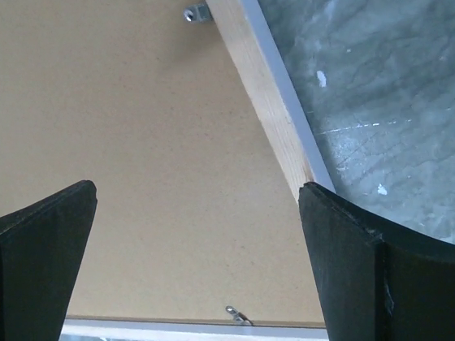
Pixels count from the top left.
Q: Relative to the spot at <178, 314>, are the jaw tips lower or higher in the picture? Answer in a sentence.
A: In the picture, the jaw tips appear higher than the spot at <178, 314>.
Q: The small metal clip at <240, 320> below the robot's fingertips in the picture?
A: Yes.
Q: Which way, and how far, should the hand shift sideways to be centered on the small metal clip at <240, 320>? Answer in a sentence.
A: Relative to the jaws, the side-to-side position of the small metal clip at <240, 320> is 0.028 m to the right.
